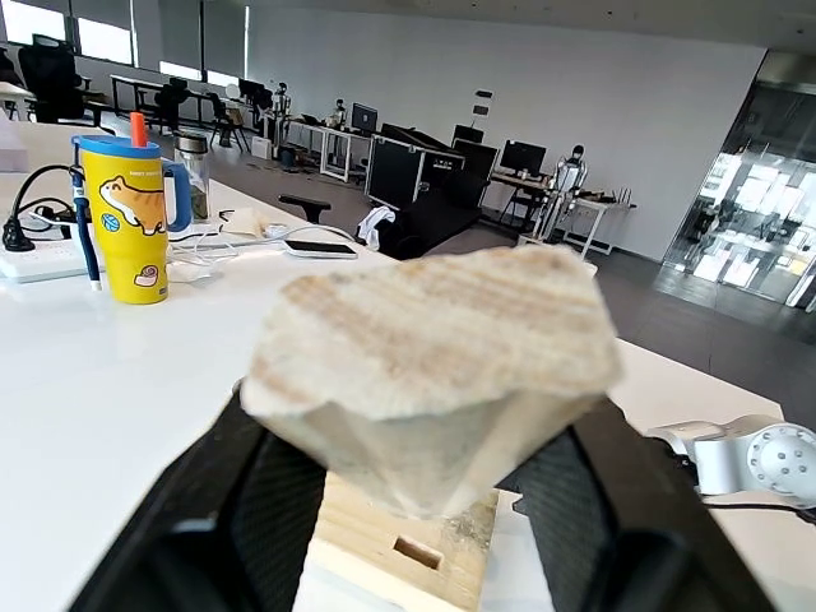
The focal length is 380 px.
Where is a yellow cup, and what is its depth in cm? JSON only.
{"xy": [125, 172], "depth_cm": 46.9}
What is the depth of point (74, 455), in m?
0.321
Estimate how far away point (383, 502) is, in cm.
9.0
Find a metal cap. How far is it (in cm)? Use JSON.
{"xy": [191, 143], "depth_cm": 82.9}
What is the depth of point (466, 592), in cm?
26.7
